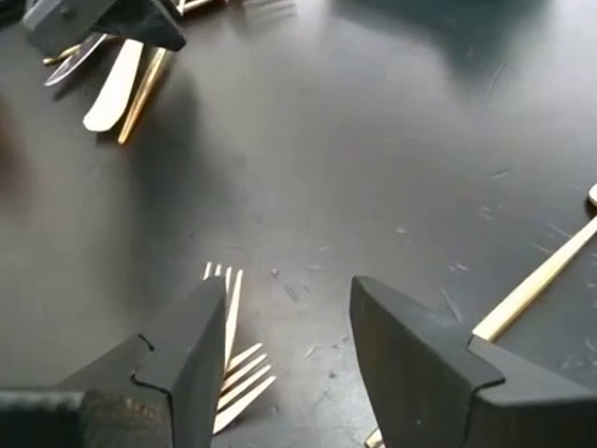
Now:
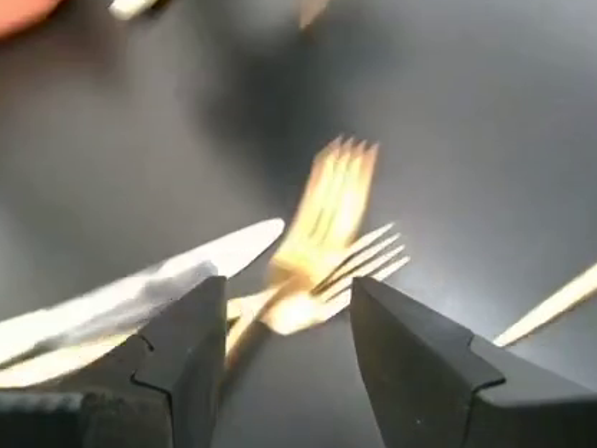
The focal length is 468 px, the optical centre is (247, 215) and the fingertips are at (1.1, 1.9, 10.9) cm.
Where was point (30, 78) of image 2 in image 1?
out of view
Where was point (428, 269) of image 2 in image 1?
[305, 377]
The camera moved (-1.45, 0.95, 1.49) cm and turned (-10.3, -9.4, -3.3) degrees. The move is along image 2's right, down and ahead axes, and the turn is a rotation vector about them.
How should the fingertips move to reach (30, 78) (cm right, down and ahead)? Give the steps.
Same point in image 1: out of view, so can't triangulate
Depth by eye ≈ 30.0 cm
Right of the camera = (x − centre x) × depth ÷ focal length = (30 − 247) × 30.0 ÷ 468 = -13.9 cm
Down from the camera = (y − centre y) × depth ÷ focal length = (78 − 215) × 30.0 ÷ 468 = -8.8 cm
From the fingertips = (right, down, depth) − fingertips = (-13.9, -8.8, 30.0) − (1.1, 1.9, 10.9) = (-15.0, -10.7, 19.1) cm
Between the fingers? no
